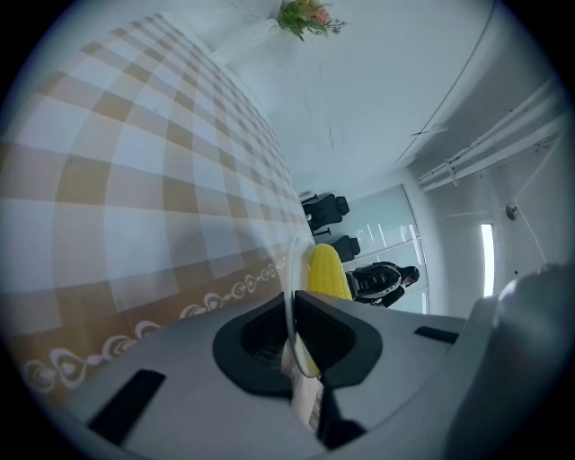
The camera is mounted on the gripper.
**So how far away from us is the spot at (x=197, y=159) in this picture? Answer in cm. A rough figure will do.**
11 centimeters

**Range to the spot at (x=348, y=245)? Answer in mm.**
2304 millimeters

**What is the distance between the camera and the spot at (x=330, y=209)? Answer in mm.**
2222 millimeters

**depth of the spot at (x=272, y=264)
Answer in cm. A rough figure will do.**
18 centimeters

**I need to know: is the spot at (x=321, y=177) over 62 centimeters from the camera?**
yes

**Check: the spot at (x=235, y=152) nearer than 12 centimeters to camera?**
no

